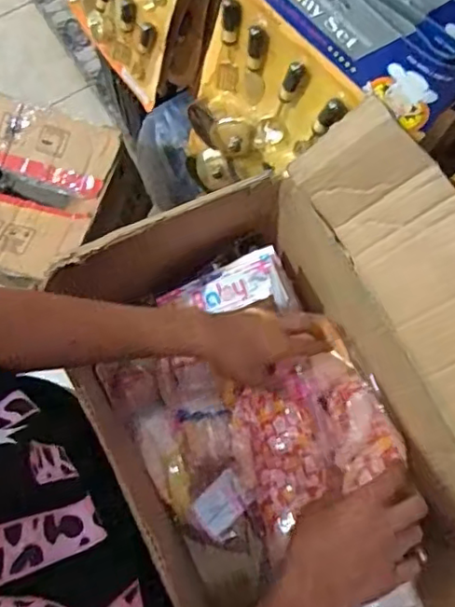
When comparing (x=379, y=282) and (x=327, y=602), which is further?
(x=379, y=282)

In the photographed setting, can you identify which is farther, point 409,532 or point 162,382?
point 162,382

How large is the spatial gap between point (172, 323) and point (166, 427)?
0.30m

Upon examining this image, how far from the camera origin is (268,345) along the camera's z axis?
0.61 m

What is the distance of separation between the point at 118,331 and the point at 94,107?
138.8cm

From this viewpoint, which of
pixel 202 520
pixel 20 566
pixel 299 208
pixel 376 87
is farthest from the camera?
pixel 202 520

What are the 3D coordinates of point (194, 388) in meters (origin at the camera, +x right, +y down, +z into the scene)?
(-0.045, 0.104, 0.831)

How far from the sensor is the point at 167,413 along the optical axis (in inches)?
33.20

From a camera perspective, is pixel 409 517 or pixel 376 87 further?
pixel 409 517

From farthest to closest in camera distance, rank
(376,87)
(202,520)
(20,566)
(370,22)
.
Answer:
1. (202,520)
2. (376,87)
3. (370,22)
4. (20,566)

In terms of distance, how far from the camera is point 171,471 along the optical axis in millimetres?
811

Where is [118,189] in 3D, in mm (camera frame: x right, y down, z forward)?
(-222, -236, 1151)

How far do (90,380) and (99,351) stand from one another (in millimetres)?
75

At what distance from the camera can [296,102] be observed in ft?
2.07

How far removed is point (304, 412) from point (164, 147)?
27.34 inches

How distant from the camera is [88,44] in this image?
1674 mm

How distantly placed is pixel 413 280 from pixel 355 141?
0.15 m

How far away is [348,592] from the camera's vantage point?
575 millimetres

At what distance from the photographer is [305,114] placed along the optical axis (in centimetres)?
64.5

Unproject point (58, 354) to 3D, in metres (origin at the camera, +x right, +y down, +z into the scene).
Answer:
(-0.147, 0.039, 0.524)

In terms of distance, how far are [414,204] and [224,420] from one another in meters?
0.39

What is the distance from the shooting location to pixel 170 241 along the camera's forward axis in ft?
2.59

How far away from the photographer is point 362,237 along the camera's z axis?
62.0 cm
